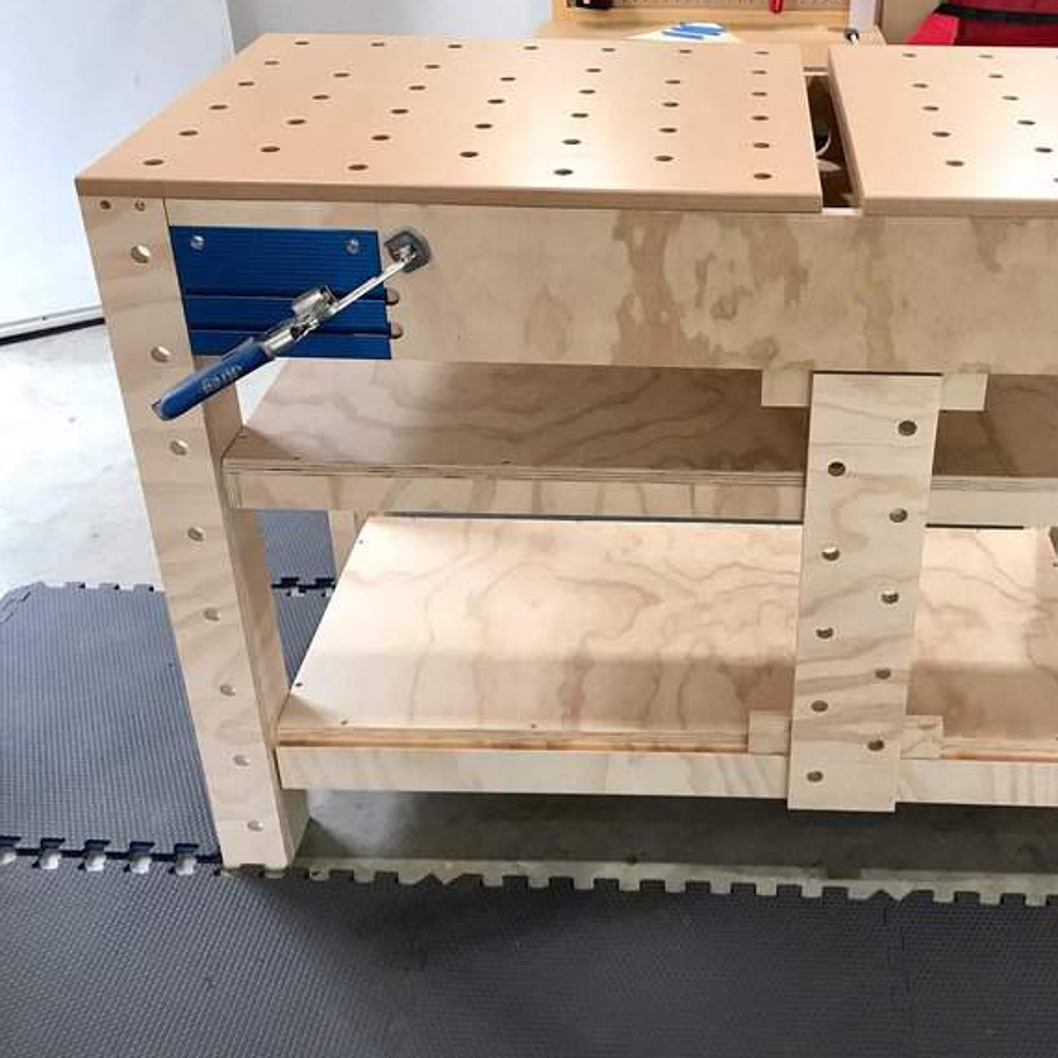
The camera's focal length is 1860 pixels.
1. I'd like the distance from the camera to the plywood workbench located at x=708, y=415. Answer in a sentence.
Relative to the camera, the plywood workbench located at x=708, y=415 sits at a depth of 2119 mm.
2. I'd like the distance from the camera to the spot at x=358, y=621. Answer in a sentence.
Relative to the camera, the spot at x=358, y=621 sits at a depth of 2351 mm.
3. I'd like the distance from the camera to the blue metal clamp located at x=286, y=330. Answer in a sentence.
Relative to the camera, the blue metal clamp located at x=286, y=330 sits at a depth of 1788 mm.
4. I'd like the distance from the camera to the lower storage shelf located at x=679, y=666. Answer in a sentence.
Relative to the camera, the lower storage shelf located at x=679, y=666 sits at a depth of 2266 mm.
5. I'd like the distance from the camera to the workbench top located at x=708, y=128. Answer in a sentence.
Relative to the camera, the workbench top located at x=708, y=128 sits at a depth of 1962 mm.
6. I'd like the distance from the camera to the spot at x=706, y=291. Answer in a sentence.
Relative to the camera, the spot at x=706, y=291 sits at a depth of 1840 mm.
